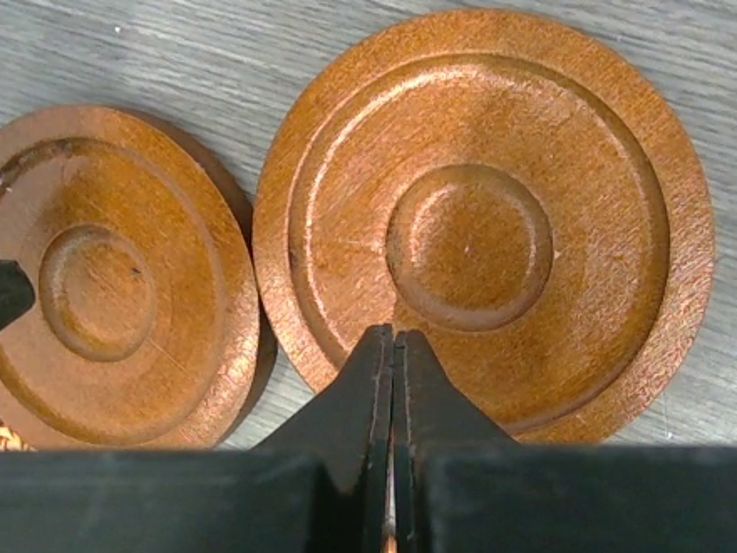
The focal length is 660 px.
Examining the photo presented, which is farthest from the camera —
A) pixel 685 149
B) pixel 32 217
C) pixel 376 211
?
pixel 32 217

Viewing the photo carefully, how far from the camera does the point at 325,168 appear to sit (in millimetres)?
164

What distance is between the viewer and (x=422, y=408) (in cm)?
9.6

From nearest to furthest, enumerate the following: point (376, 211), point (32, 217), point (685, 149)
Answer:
point (685, 149), point (376, 211), point (32, 217)

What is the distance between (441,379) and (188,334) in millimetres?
99

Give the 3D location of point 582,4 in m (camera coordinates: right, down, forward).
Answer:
(0.049, -0.062, 0.145)

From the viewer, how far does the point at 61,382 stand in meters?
0.203

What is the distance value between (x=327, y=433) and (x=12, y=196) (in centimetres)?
15.4

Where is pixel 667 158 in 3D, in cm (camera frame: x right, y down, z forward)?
(6.3, -2.5, 13.5)

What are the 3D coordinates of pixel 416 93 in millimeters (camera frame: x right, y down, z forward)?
(11, -43, 152)

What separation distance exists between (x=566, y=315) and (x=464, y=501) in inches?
4.93

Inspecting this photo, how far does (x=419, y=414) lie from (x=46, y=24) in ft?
0.554

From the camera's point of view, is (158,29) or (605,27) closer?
(605,27)

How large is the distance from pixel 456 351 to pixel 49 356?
125 mm

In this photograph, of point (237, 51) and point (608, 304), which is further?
point (237, 51)

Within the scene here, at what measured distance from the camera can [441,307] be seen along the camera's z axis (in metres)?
0.161

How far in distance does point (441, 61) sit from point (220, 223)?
7.0 centimetres

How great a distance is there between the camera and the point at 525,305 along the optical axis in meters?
0.155

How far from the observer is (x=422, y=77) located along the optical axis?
150 mm

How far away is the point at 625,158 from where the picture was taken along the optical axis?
13.9 cm

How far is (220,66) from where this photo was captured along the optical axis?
0.580ft

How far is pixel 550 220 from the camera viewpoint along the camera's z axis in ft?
0.486

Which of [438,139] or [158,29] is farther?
[158,29]
